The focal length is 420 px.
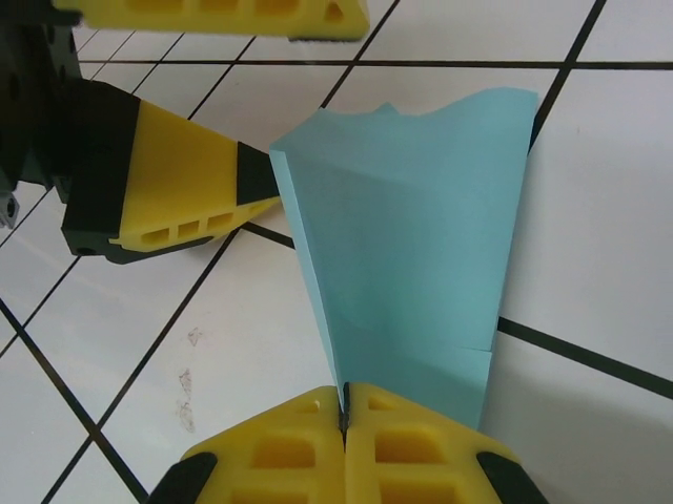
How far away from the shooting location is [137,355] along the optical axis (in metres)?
0.17

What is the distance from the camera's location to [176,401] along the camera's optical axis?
150mm

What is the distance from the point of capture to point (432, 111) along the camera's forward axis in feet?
0.54

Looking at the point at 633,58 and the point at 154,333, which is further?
the point at 154,333

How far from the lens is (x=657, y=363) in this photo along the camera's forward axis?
94 mm

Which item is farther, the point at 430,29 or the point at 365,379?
the point at 430,29

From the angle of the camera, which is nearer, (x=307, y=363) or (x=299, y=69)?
(x=307, y=363)

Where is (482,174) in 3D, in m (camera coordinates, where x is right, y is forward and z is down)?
(0.048, 0.137, -0.027)

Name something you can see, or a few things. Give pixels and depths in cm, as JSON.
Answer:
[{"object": "paper", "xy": [410, 231], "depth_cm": 13.8}]

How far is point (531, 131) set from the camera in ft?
0.46

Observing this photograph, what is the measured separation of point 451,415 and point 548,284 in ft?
0.15

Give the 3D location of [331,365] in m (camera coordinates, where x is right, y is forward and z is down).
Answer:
(-0.001, 0.122, 0.032)

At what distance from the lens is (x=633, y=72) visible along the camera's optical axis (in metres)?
0.14

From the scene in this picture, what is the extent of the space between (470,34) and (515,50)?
0.03 metres

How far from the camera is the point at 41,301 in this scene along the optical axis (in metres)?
0.23

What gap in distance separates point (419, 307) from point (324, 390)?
0.05 metres

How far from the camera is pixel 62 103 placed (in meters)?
0.13

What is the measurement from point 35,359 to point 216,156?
0.468 feet
